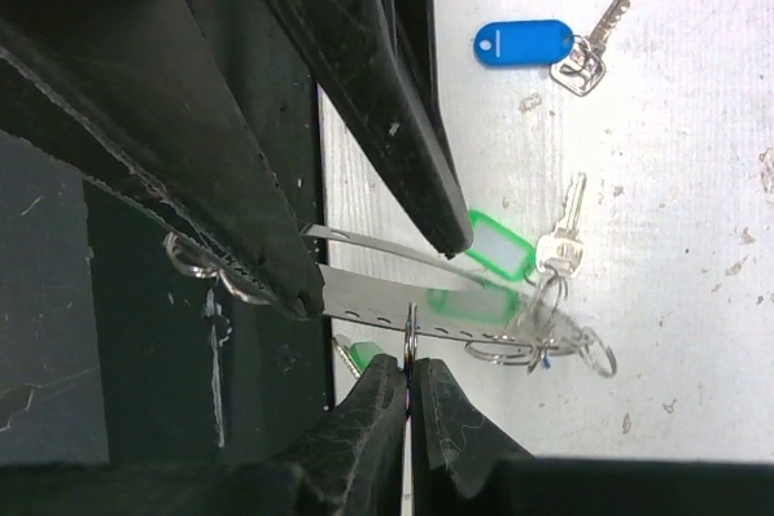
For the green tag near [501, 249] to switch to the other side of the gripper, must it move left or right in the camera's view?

Left.

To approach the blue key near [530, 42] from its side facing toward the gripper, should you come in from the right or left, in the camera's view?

Left.

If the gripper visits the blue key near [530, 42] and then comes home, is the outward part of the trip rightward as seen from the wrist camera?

Yes.

